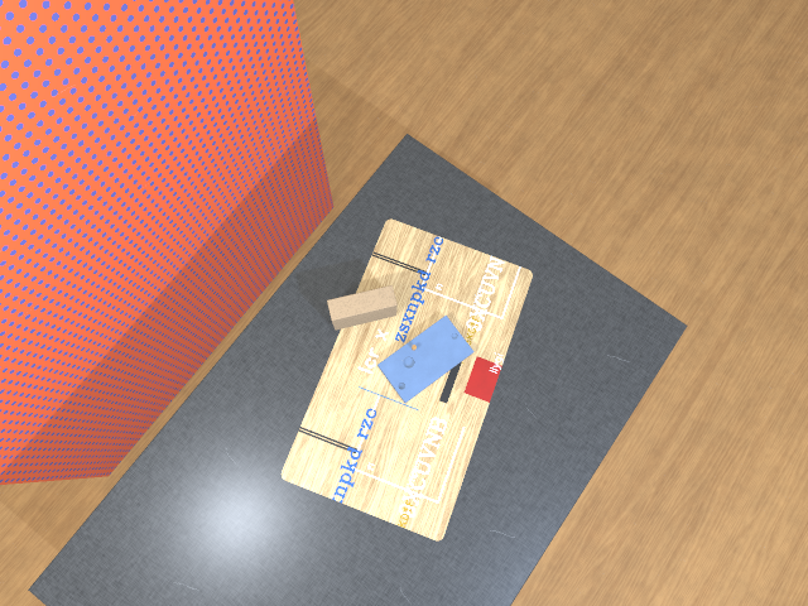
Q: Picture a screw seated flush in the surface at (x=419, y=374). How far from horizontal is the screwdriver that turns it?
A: 89 degrees
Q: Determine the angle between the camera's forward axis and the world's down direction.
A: 14 degrees
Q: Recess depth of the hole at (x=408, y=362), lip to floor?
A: 6 millimetres
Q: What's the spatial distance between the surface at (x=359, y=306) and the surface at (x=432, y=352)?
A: 144 millimetres
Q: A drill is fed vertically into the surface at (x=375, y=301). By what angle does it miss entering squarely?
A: 0 degrees
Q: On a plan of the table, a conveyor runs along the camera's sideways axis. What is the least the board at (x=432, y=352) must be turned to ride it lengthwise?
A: 36 degrees
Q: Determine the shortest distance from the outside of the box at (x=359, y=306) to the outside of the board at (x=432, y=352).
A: 49 millimetres
